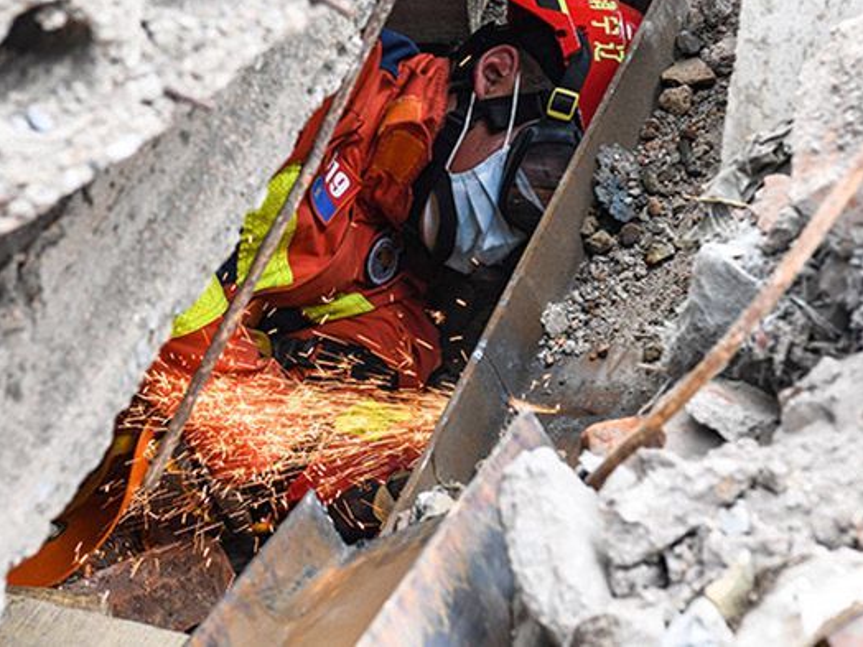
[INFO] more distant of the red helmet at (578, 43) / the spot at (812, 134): red helmet at (578, 43)
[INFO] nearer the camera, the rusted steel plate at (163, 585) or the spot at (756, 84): spot at (756, 84)
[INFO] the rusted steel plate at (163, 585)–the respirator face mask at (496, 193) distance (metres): 0.63
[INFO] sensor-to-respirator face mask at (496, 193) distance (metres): 2.05
